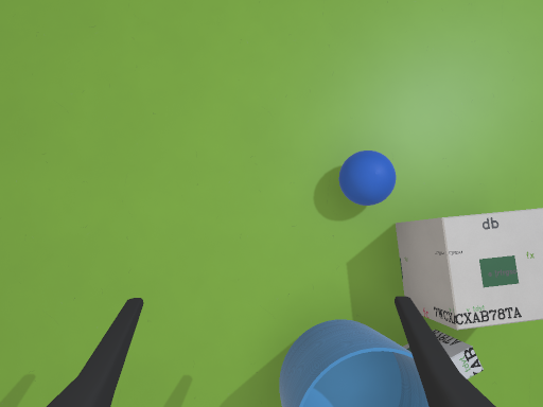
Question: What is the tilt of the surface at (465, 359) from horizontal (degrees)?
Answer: 1

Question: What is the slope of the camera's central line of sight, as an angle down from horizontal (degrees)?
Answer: 83

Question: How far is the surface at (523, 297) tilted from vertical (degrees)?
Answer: 90

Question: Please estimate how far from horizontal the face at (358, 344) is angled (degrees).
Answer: 90

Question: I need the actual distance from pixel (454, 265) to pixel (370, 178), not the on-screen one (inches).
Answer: 3.1

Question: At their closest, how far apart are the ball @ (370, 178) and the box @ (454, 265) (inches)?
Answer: 0.9

